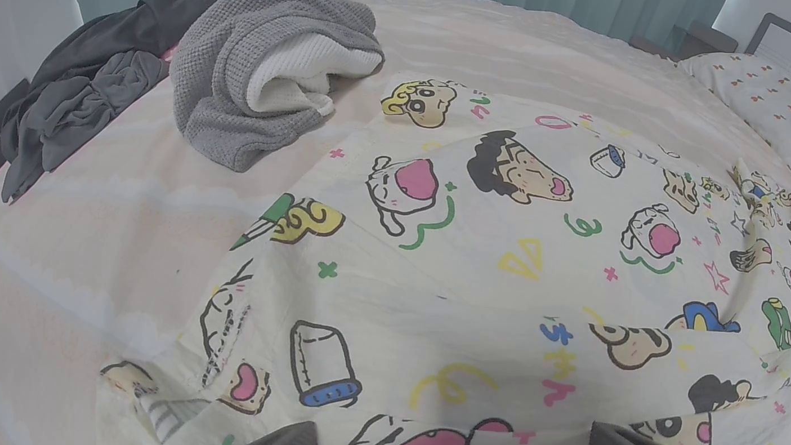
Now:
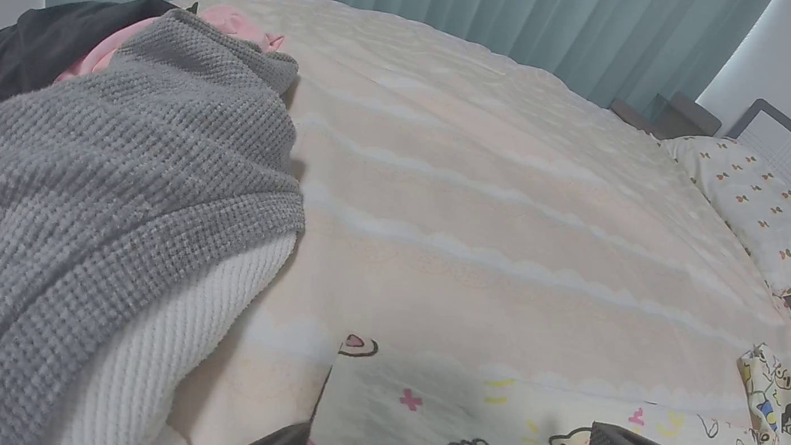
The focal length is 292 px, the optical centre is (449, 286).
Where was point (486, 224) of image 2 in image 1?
[487, 66]
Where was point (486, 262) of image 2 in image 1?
[486, 75]
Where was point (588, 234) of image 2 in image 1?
[566, 77]
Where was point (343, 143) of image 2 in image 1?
[397, 42]
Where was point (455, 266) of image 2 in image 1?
[467, 74]
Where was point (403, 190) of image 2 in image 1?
[436, 55]
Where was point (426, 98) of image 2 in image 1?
[447, 26]
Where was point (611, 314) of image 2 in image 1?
[577, 100]
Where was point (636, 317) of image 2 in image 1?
[601, 107]
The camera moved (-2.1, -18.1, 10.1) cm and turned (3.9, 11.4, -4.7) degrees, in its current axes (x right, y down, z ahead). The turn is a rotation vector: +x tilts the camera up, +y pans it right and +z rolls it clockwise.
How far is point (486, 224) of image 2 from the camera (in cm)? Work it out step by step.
In image 1: (487, 66)
Lens distortion: too large to triangulate
Depth ≈ 19.5 cm
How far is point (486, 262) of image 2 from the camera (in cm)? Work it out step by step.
In image 1: (486, 75)
Lens distortion: too large to triangulate
Depth ≈ 17.3 cm
